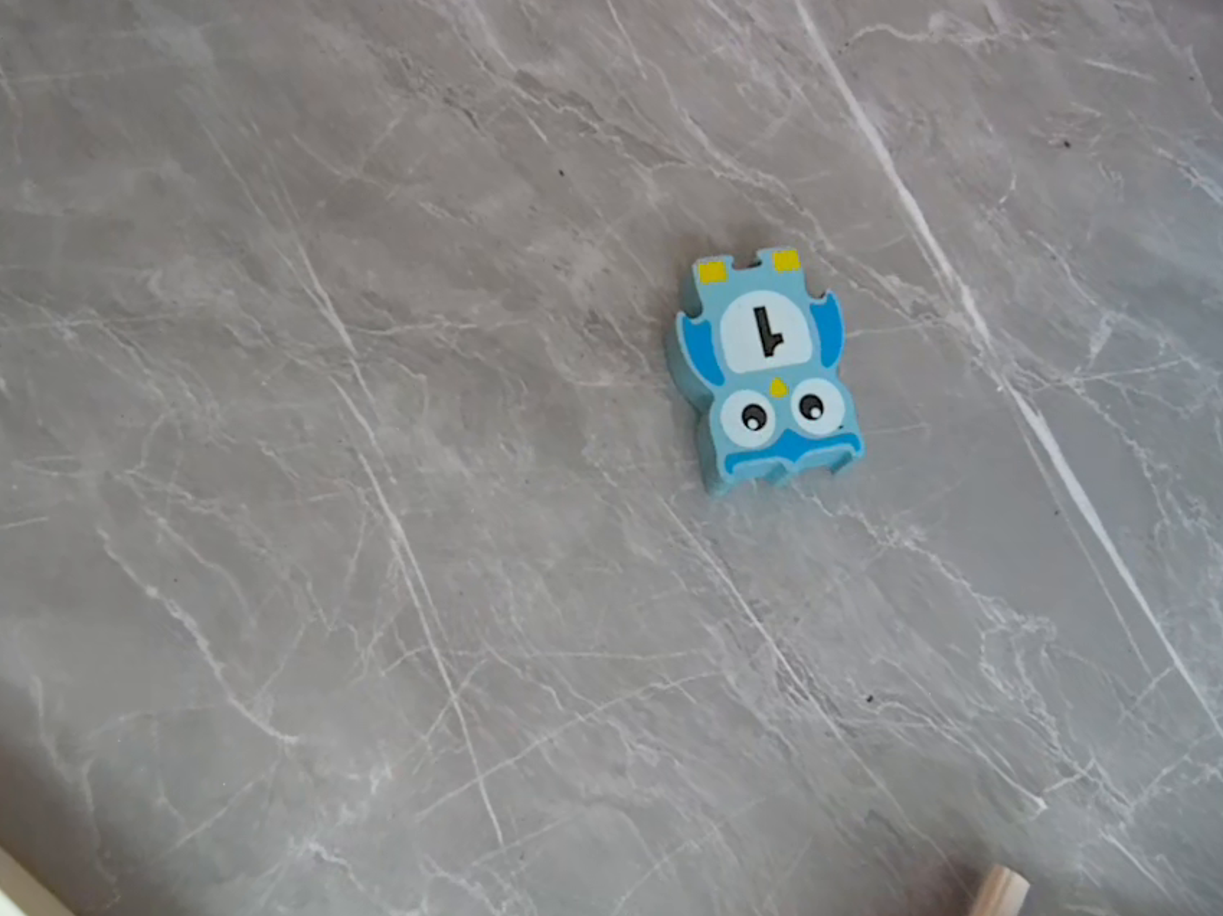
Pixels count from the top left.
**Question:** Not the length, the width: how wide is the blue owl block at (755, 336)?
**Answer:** 54 mm

